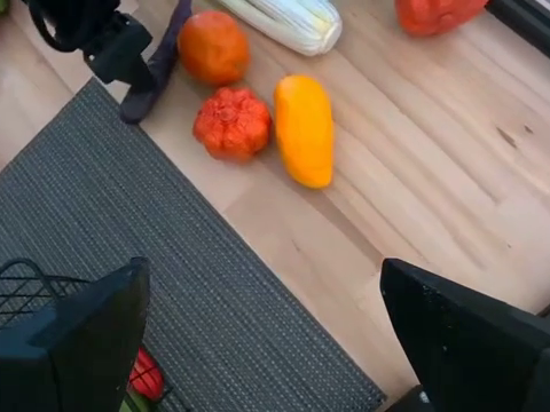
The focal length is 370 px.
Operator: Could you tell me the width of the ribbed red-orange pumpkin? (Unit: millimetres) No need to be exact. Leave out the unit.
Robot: 74
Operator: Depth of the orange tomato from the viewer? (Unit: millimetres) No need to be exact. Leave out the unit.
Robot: 366
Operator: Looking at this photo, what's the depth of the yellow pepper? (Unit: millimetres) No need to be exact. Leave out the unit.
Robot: 352
